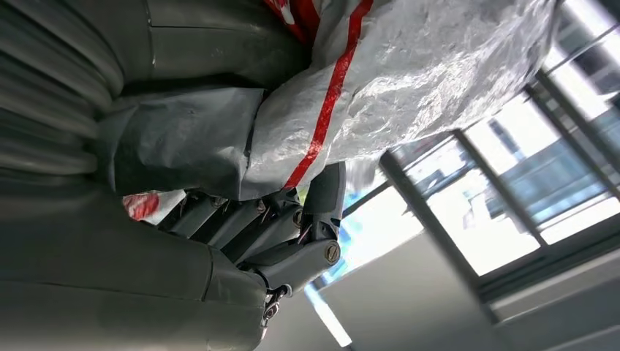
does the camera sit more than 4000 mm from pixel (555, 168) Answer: Nope
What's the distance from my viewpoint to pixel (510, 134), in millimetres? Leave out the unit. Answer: 2219
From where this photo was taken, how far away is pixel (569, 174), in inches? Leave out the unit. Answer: 82.5
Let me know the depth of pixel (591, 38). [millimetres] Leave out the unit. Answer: 1944
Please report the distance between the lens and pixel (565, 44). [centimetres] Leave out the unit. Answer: 200.5
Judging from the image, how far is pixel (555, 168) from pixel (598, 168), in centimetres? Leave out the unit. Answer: 21.9
